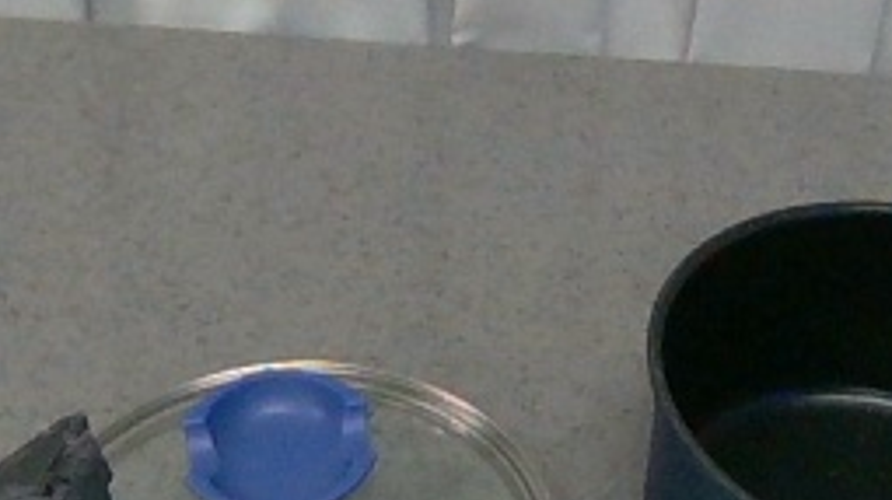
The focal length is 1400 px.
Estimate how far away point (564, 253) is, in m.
0.592
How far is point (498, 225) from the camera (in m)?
0.607
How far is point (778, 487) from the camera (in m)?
0.474
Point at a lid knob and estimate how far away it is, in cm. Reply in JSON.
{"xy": [278, 438], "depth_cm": 41.9}
